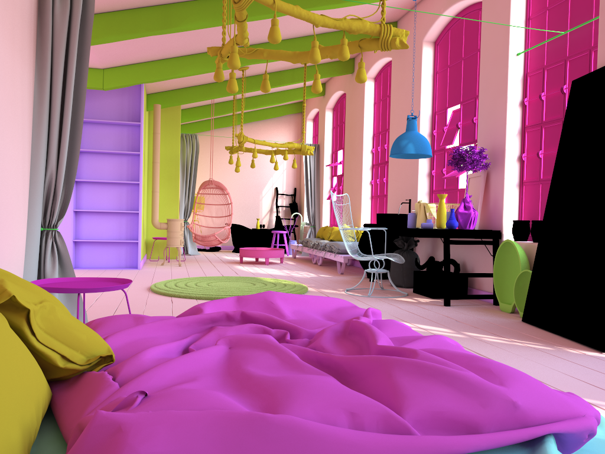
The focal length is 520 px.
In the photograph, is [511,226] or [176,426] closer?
[176,426]

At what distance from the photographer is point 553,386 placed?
9.36ft

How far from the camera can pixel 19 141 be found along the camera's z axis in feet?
11.4

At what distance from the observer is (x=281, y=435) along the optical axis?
123cm

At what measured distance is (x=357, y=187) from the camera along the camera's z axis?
10.2m

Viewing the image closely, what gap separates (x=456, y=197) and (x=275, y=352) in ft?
18.7

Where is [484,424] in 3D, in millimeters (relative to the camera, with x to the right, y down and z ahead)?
(519, 544, 1492)

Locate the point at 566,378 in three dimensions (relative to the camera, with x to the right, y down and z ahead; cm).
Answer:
(152, 84, 301)

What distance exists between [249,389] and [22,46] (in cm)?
310

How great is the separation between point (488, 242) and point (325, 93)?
7.69m

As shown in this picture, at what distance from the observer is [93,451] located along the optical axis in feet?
3.74

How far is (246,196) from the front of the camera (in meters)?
14.3

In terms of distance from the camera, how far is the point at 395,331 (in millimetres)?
2381

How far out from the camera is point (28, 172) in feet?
12.1

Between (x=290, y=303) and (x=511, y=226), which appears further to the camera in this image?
(x=511, y=226)

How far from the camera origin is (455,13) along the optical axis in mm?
7056

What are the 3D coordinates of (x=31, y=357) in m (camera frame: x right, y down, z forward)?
(-0.75, 0.35, 1.46)

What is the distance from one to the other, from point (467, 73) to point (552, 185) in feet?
8.86

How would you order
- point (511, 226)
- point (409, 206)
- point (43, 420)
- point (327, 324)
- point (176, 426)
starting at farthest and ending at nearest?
point (409, 206)
point (511, 226)
point (327, 324)
point (43, 420)
point (176, 426)

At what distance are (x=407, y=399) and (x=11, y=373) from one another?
1.02m

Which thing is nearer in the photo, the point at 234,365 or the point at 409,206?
the point at 234,365

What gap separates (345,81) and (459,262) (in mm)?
5807

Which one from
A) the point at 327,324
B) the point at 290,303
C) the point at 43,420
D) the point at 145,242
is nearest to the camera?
the point at 43,420
